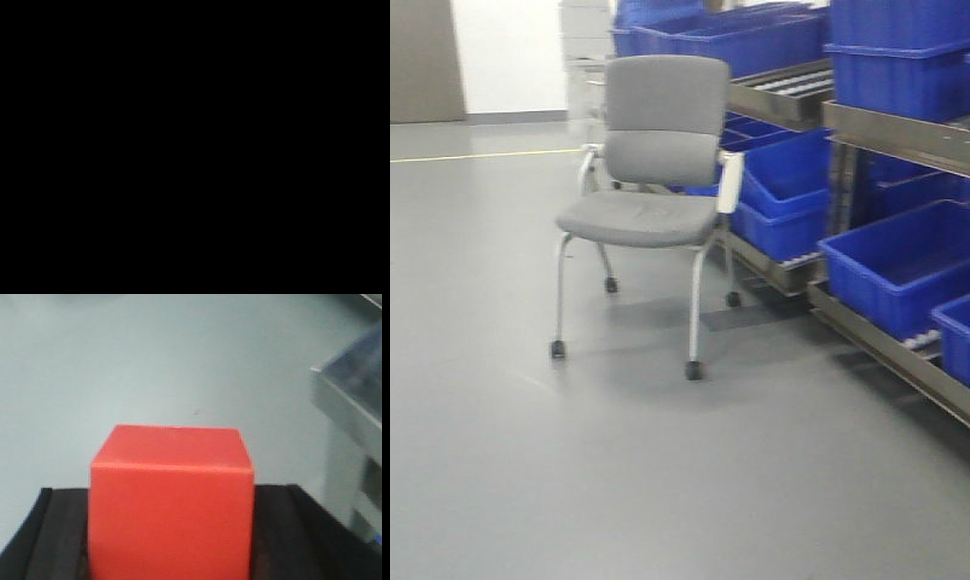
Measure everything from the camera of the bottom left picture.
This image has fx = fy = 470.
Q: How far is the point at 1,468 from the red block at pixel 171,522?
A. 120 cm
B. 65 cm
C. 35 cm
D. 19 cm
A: A
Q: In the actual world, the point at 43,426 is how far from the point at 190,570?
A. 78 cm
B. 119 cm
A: B
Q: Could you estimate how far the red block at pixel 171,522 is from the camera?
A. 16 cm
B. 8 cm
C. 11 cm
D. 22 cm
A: C
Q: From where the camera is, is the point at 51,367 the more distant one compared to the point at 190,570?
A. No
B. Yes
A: B
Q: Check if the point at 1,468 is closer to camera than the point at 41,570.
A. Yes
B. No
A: B
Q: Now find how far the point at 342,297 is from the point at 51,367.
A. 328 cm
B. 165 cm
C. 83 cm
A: C
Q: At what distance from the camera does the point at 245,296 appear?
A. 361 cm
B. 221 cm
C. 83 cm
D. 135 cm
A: D
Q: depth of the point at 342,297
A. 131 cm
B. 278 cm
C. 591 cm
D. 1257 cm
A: A
